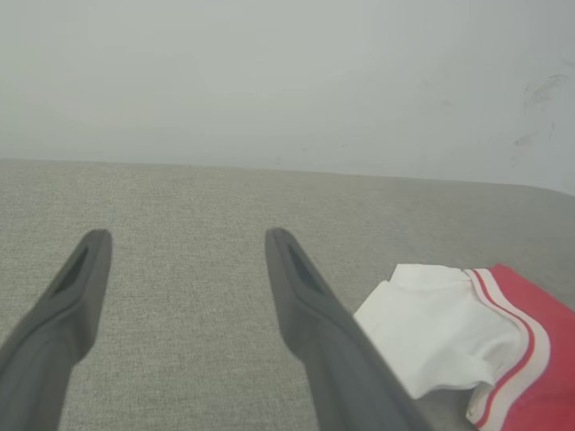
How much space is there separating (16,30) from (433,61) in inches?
24.56

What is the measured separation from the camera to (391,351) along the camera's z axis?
26.0cm

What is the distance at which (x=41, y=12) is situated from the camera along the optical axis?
1.448ft

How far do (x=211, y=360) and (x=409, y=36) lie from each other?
59.3 centimetres

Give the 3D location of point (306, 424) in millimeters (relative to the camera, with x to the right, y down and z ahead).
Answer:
(9, 112, 214)

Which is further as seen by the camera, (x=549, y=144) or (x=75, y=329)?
(x=549, y=144)

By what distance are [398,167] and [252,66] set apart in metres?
0.34

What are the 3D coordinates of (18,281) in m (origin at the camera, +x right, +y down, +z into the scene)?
(-0.179, 0.045, 0.230)

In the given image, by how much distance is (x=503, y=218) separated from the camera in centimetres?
50.8

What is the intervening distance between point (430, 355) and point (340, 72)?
1.601 feet

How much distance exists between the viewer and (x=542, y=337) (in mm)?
252

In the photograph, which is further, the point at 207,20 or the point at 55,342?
the point at 207,20

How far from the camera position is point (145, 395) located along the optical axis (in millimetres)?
197

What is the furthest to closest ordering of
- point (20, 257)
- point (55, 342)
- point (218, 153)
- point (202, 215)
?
point (218, 153) > point (202, 215) > point (20, 257) > point (55, 342)

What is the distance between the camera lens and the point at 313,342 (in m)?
0.08

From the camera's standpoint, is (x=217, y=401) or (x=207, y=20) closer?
(x=217, y=401)

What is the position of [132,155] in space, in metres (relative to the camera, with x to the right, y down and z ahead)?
(-0.244, -0.097, 0.582)

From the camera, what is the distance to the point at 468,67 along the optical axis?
704 millimetres

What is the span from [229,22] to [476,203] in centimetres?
39.9

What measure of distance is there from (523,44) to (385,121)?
25.4 cm

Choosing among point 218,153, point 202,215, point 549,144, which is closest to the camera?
point 202,215

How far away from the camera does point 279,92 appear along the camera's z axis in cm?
61.3

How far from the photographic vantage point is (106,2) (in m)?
0.46
